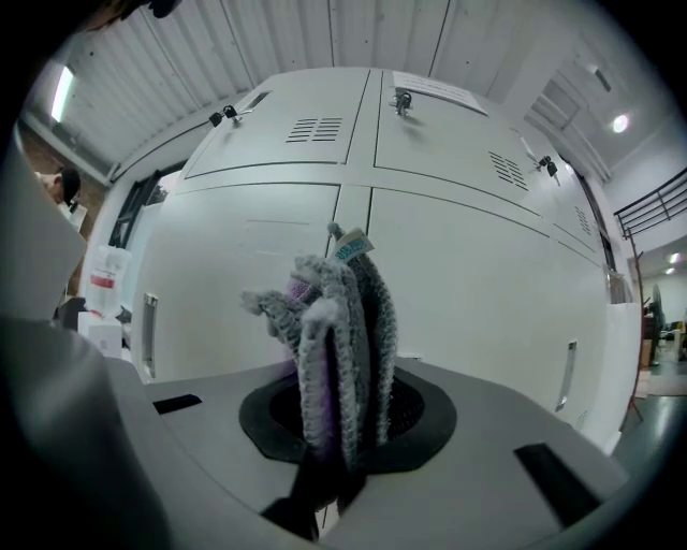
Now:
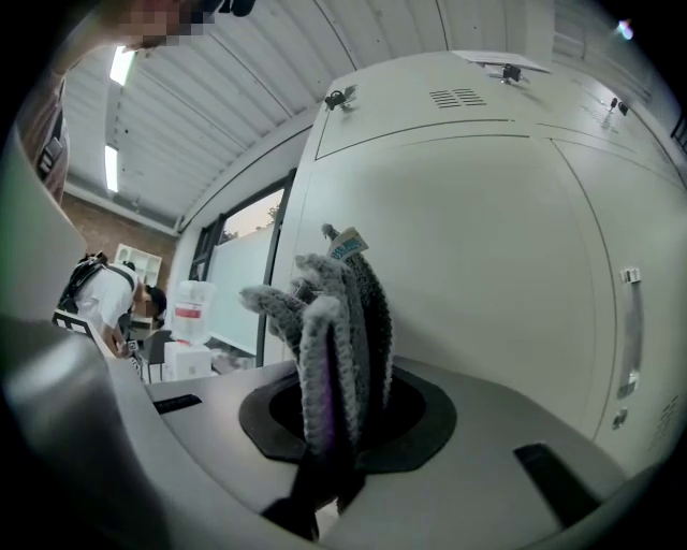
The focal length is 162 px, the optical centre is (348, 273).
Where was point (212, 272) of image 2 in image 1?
[134, 235]
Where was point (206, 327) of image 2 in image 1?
[118, 298]
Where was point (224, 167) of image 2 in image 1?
[174, 120]
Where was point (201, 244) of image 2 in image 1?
[129, 200]
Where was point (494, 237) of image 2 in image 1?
[228, 287]
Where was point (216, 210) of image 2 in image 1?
[153, 165]
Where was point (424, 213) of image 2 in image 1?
[202, 256]
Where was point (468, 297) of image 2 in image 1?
[203, 323]
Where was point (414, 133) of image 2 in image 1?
[241, 173]
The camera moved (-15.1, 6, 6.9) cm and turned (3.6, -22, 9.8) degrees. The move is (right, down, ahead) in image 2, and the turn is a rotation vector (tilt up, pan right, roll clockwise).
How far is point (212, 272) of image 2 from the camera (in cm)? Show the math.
Same point in image 1: (134, 235)
Lens distortion: too large to triangulate
Depth by eye ≈ 203.4 cm
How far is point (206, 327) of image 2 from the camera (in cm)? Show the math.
Same point in image 1: (118, 298)
Lens distortion: too large to triangulate
Depth by eye ≈ 93.7 cm
